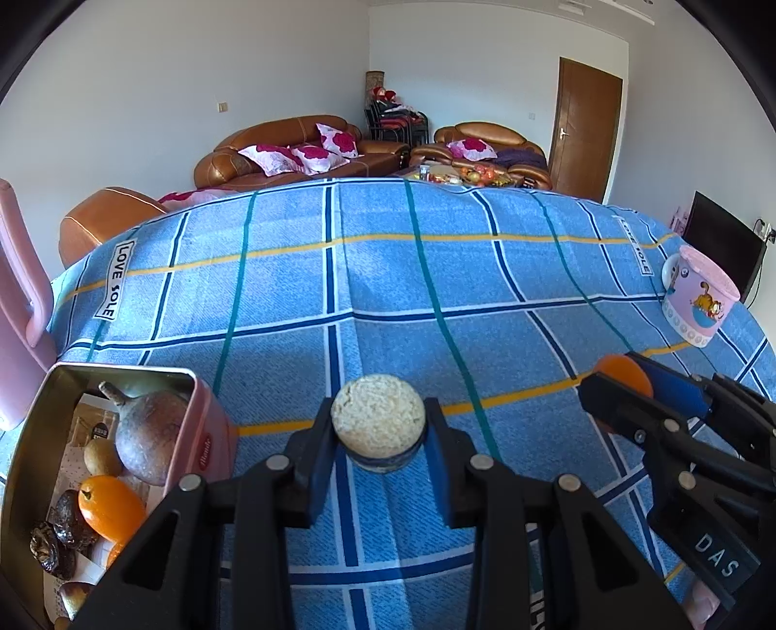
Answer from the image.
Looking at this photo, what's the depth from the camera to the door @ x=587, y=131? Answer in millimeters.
2450 millimeters
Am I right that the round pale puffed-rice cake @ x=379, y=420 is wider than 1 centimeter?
yes
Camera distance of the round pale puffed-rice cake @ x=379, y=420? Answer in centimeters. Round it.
10 centimeters
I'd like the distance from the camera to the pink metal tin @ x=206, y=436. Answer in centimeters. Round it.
11 centimeters
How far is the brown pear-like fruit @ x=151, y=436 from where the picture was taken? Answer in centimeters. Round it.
9 centimeters
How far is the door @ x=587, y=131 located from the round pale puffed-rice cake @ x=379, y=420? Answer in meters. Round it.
4.44 meters
